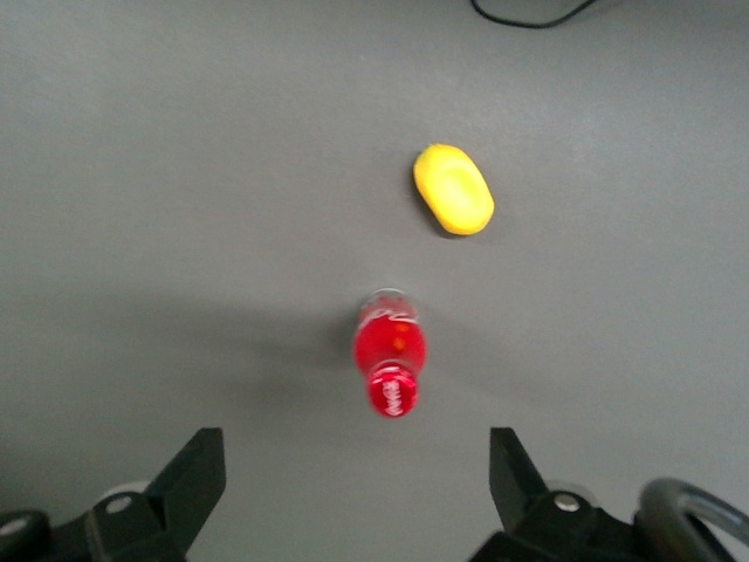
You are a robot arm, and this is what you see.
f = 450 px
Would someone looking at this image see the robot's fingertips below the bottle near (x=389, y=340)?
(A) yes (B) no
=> A
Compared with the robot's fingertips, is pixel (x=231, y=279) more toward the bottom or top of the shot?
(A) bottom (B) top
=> B
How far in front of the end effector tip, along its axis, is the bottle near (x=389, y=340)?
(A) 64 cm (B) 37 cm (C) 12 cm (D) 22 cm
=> C
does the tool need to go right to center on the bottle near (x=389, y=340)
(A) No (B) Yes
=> B
